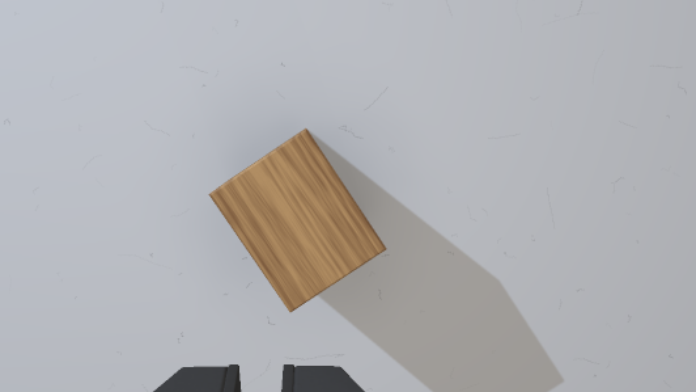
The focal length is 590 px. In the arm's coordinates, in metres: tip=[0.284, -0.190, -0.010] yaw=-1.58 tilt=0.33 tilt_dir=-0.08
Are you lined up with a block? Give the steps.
Block: at (297, 220)
Spot straight below the gripper: (278, 277)
Error right in the image ≈ 0.006 m
Error up in the image ≈ 0.017 m
Image right, in the arm's axes = (cos(yaw), sin(yaw)) = (cos(-1.58), sin(-1.58)) = (-0.009, -1.000)
Image up, in the arm's axes = (-sin(yaw), cos(yaw)) = (1.000, -0.009)
Move = error right × image right + error up × image up = 0.006 × (-0.009, -1.000) + 0.017 × (1.000, -0.009) = (0.017, -0.006) m
Goal = tip + move = (0.284, -0.190) + (0.017, -0.006) = (0.301, -0.196) m
Distance to move = √(0.017² + (-0.006)²) = 0.018 m
Lined up (within 0.02 m)? 0.018 < 0.02, so yes
